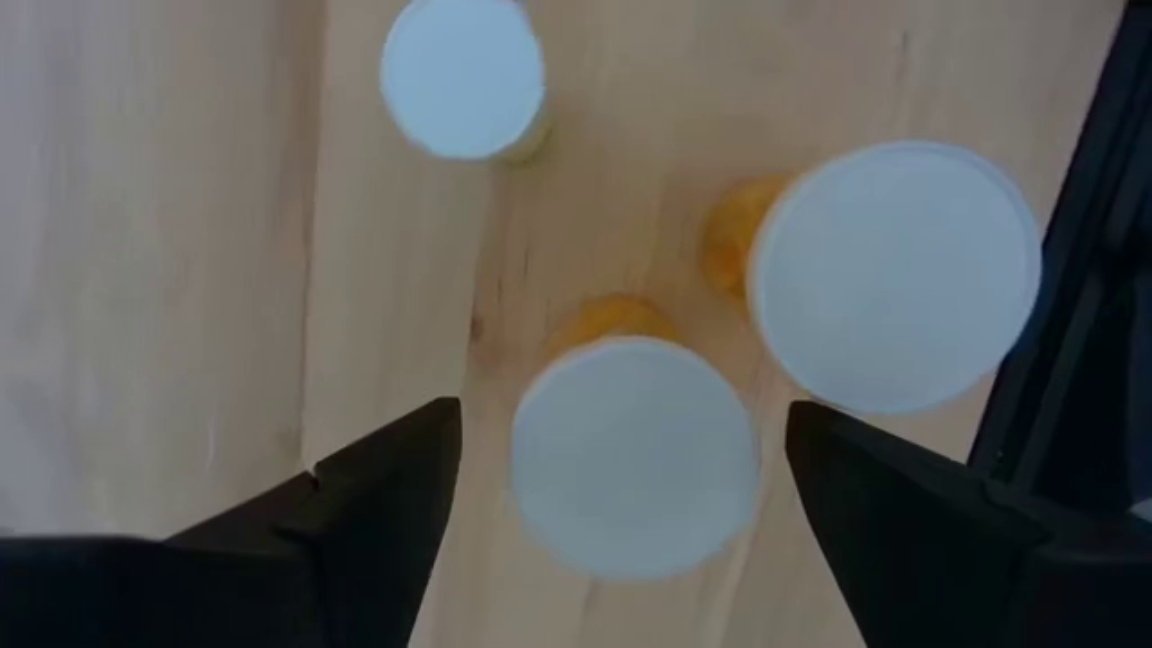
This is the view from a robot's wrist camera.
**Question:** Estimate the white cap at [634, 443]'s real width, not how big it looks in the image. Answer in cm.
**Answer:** 4.4

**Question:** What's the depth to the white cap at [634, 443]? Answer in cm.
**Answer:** 10.3

